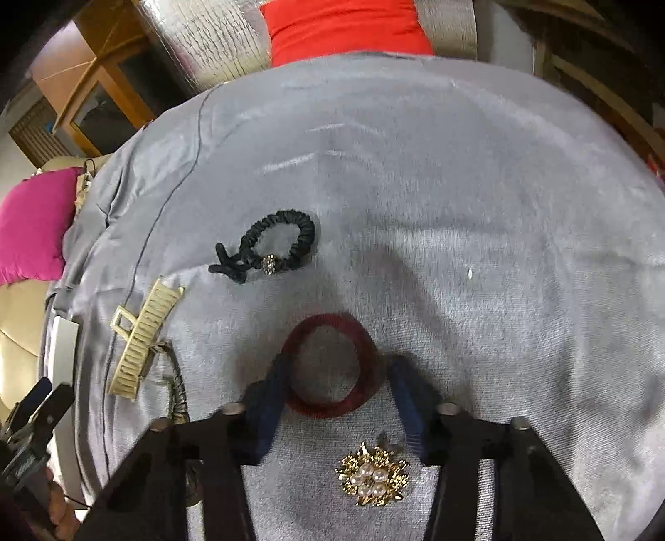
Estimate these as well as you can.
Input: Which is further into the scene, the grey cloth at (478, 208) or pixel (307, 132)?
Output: Pixel (307, 132)
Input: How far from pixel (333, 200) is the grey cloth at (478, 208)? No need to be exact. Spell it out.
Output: Eleven centimetres
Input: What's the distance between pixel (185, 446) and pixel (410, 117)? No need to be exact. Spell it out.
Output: Thirty-one centimetres
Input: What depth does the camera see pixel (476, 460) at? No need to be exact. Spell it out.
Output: Five centimetres
